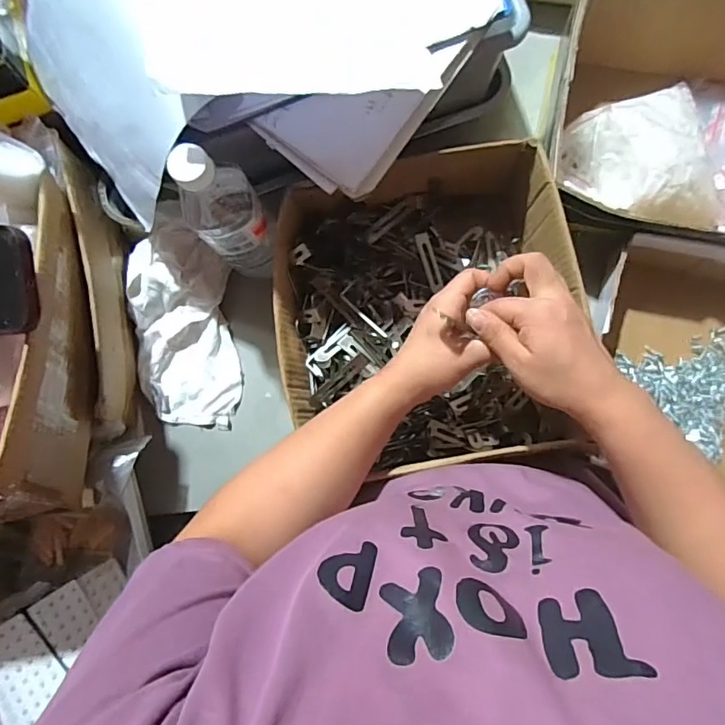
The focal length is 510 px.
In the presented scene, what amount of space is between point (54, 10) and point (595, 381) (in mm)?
533

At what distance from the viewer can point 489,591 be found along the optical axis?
0.255m

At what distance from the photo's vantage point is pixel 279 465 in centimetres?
40.9

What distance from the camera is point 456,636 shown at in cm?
23.4

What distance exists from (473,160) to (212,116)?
259 millimetres

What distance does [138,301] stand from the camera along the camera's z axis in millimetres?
580

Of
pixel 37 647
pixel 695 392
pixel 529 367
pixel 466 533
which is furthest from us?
pixel 695 392

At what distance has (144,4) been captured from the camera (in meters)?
0.408

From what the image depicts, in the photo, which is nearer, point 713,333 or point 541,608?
point 541,608

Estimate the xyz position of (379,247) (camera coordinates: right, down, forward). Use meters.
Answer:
(0.019, -0.129, 0.566)

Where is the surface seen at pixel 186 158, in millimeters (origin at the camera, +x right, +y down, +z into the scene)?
(-135, -156, 388)

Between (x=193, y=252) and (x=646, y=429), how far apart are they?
0.489 metres

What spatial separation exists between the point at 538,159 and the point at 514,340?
20.4 centimetres

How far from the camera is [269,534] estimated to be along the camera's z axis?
0.381 meters

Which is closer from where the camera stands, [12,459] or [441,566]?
[441,566]

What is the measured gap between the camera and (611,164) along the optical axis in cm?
52.6

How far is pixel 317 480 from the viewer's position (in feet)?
1.311

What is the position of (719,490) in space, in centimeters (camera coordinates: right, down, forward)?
(24.0, 8.6, 34.0)

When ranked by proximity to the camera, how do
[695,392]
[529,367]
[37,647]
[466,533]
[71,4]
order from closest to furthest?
[466,533]
[529,367]
[71,4]
[37,647]
[695,392]

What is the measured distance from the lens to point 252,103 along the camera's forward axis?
1.435 feet

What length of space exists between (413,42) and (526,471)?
0.385 meters

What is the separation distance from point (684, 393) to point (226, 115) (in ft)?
1.747

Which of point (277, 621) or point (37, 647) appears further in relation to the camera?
point (37, 647)
